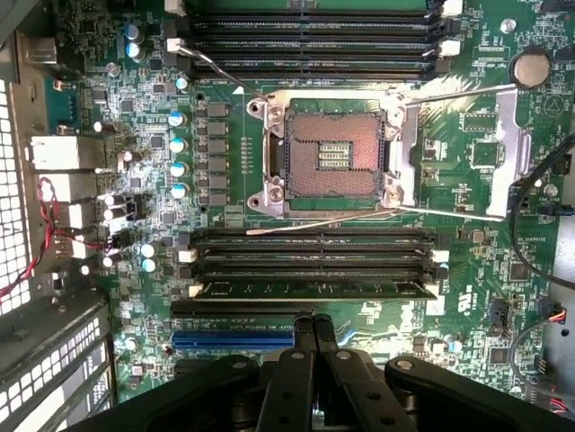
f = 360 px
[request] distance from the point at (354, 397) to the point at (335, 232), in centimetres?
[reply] 14.0 cm
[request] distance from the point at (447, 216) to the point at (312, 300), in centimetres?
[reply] 10.0 cm
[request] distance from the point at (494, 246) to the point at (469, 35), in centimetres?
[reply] 12.7 cm
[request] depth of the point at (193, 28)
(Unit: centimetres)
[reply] 19.3 cm
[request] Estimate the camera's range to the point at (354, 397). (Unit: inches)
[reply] 3.2 in
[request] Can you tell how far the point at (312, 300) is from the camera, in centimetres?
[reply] 19.7 cm
